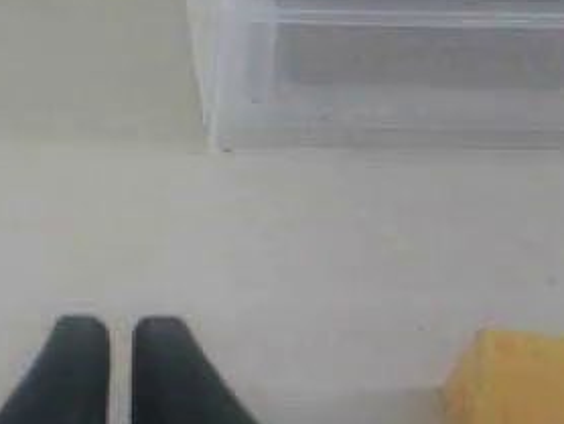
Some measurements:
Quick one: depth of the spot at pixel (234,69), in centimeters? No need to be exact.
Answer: It's about 41 cm away.
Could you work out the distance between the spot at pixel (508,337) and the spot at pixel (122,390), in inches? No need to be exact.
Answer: Estimated: 9 in.
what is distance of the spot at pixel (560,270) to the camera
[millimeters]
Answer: I'd say 416 mm.
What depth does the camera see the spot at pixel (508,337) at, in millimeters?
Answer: Its depth is about 329 mm.
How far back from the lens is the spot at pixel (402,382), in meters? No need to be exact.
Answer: 0.36 m or so.
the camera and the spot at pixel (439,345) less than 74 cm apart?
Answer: yes
